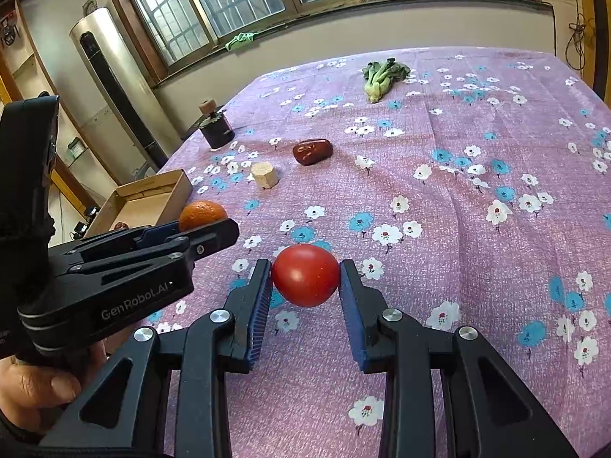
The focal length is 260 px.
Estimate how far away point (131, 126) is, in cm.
162.9
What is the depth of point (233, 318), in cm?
7.6
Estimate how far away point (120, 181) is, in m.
1.837
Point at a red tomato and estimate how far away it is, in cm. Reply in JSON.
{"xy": [307, 273], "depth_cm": 10.5}
